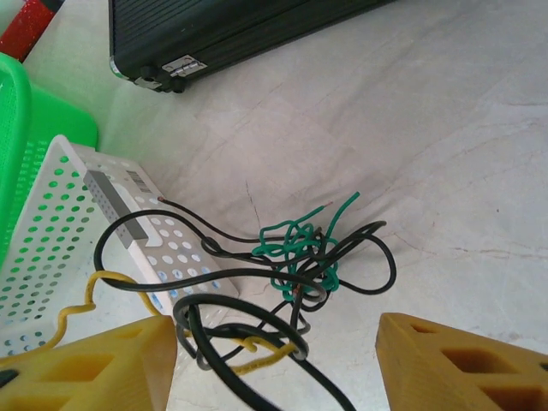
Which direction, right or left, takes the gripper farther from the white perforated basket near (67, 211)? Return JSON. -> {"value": "right"}
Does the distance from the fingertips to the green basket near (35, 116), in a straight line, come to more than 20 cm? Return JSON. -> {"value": true}
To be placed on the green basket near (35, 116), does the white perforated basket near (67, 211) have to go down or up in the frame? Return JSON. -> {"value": "up"}
